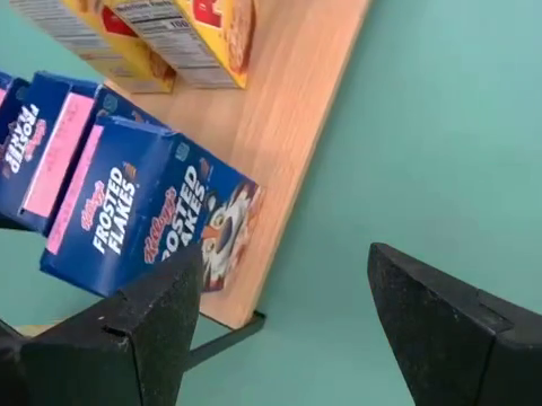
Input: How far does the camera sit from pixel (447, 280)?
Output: approx. 8.0 centimeters
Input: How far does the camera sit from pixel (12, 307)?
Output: approx. 36.2 centimeters
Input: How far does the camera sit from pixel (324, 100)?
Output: approx. 25.1 centimeters
